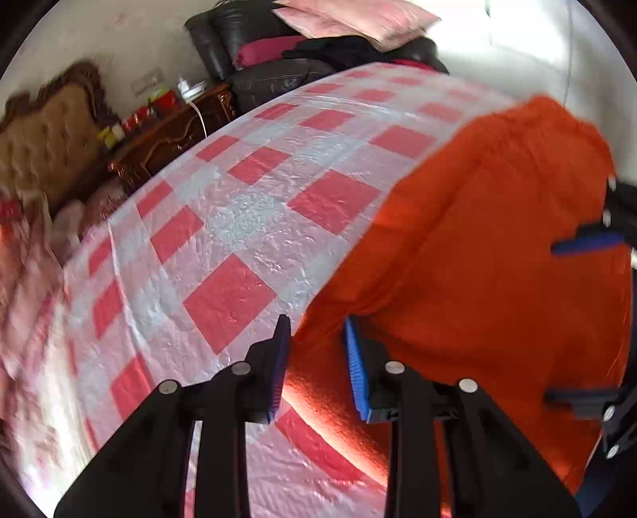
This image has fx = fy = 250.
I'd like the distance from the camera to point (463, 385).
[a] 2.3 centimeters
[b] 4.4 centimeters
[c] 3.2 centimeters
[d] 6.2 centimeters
d
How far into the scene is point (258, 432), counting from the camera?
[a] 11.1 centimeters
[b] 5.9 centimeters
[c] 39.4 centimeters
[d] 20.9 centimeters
a
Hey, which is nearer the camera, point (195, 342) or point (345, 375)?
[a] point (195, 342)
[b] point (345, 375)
b
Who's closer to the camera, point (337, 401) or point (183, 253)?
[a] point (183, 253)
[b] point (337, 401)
b
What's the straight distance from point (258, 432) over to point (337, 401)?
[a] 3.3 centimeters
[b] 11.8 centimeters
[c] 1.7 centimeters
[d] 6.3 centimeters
d
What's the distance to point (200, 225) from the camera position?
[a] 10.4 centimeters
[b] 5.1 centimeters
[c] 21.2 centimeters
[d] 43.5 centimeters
c
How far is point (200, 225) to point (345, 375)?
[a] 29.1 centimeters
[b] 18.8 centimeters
b
